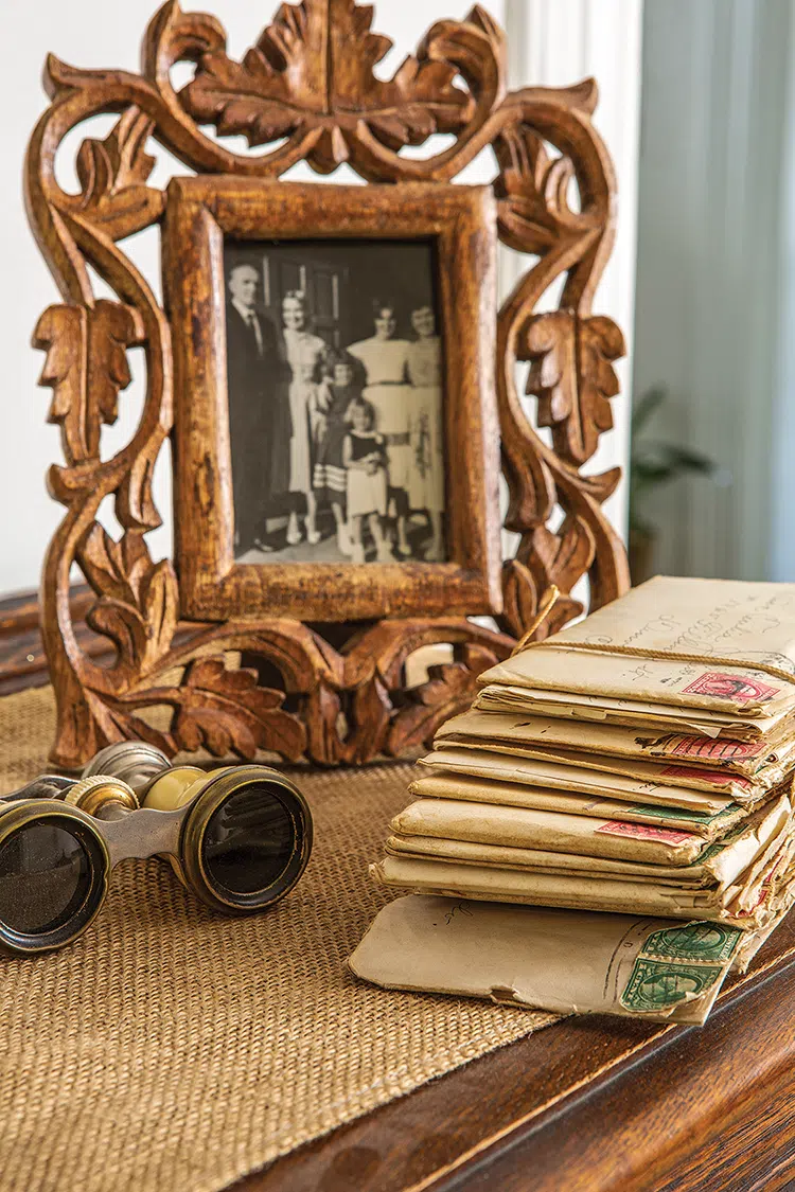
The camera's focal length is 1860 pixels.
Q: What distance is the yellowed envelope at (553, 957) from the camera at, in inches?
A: 18.3 in
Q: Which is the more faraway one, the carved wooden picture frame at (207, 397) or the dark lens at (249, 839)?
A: The carved wooden picture frame
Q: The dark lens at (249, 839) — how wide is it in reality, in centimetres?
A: 3.1 cm
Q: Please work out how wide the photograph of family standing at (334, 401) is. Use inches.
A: 2.9 in
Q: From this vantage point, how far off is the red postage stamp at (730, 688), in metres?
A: 0.485 m
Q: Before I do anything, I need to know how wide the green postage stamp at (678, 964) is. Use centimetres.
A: 1.9 cm
